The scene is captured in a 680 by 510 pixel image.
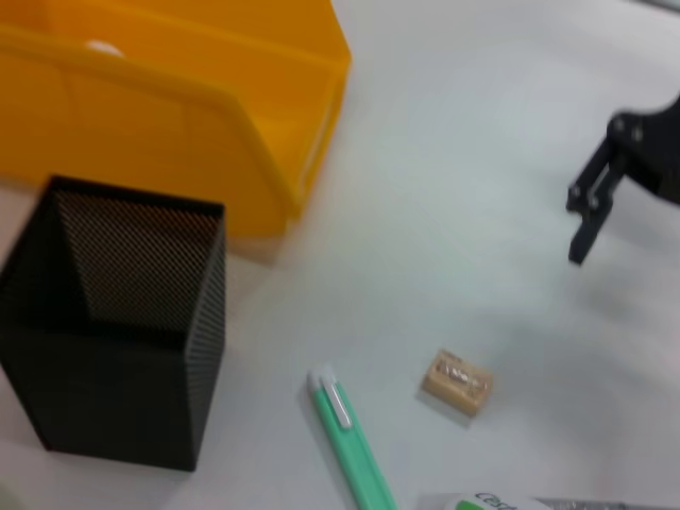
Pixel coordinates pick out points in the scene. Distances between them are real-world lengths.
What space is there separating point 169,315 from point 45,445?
0.268 feet

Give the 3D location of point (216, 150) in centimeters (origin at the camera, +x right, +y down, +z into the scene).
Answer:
(-6.0, -5.6, 33.6)

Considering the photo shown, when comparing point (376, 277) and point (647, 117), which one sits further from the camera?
point (376, 277)

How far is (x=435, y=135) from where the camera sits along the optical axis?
0.491 metres

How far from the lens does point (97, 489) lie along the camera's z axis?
297mm

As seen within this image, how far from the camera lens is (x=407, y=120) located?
1.632 feet

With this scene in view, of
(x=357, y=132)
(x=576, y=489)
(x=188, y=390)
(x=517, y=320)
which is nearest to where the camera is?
(x=188, y=390)

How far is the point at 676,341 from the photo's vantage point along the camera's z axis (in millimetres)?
397

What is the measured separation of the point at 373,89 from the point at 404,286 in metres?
0.194

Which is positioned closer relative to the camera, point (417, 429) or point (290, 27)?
point (417, 429)

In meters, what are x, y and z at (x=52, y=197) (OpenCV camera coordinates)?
(-0.114, -0.025, 0.266)

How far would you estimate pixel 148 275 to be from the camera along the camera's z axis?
308mm

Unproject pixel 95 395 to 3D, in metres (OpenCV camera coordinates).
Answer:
(-0.093, 0.054, 0.256)

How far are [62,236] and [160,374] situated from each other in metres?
0.088

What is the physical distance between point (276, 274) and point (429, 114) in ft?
0.663

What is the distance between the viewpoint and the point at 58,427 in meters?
0.283

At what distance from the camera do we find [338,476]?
0.316 meters

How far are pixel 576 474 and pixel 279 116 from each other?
0.293 metres

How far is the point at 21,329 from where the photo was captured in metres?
0.223

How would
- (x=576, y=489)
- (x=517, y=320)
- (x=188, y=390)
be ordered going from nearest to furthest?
1. (x=188, y=390)
2. (x=576, y=489)
3. (x=517, y=320)

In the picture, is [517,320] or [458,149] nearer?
[517,320]

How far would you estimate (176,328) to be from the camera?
34.4 cm

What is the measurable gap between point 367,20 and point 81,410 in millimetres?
434
